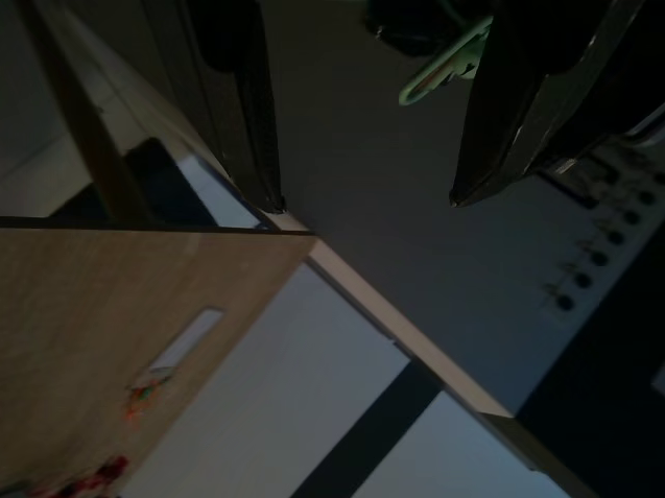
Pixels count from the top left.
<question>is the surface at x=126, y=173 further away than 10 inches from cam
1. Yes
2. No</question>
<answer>1</answer>
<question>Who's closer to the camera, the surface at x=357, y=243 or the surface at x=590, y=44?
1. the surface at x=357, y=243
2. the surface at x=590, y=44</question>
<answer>2</answer>
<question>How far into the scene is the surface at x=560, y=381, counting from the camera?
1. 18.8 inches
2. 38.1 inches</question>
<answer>1</answer>
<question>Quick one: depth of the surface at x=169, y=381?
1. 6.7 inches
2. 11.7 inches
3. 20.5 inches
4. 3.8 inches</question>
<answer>3</answer>
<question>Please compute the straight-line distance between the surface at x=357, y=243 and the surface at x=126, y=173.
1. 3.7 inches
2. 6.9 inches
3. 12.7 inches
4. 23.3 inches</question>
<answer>3</answer>
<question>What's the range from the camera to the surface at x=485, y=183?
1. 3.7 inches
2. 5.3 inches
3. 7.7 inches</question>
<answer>1</answer>
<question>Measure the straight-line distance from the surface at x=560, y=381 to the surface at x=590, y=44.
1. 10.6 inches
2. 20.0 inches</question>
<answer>2</answer>
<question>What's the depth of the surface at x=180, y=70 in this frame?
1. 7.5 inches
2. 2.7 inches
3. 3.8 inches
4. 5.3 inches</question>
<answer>2</answer>
